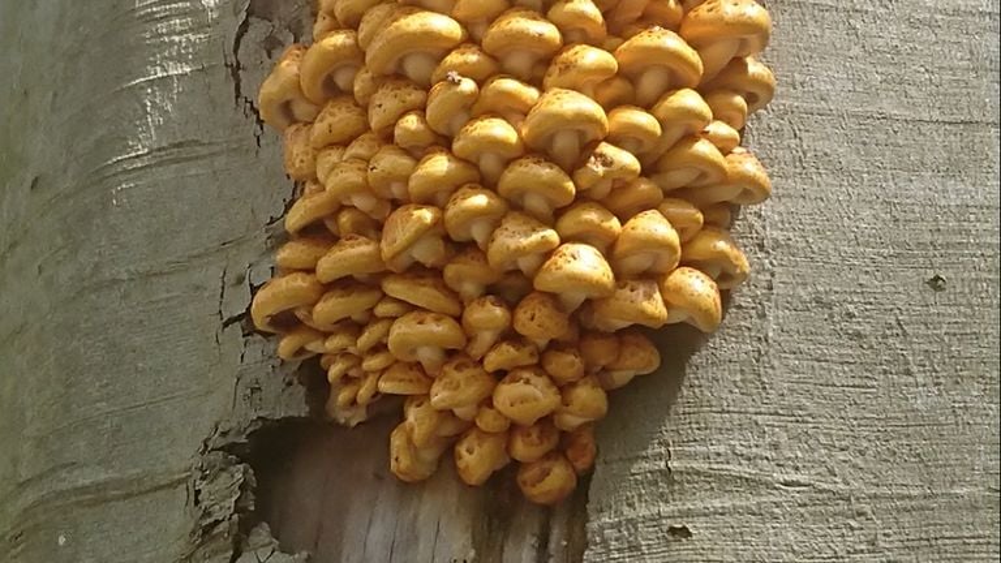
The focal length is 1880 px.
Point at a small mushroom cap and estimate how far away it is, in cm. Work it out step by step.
Location: (413, 44)
Edge pixels: (365, 64), (460, 25)
Span in the image = √((460 - 365)² + (64 - 25)²) = 103 px
Actual span ≈ 4.7 cm
Depth = focal length × actual span / span in the image = 1880 × 4.7 / 103 = 85.8 cm
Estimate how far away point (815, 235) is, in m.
0.872
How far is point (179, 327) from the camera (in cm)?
94.1
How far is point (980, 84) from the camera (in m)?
0.903
